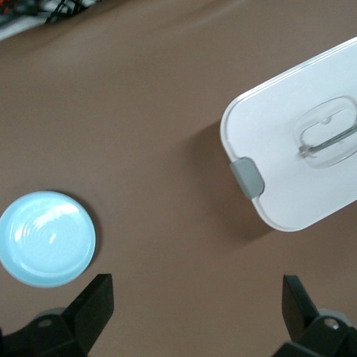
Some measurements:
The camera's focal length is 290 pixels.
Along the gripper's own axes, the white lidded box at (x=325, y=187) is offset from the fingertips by 19.0 cm to the right, 2.6 cm up and 31.3 cm forward.
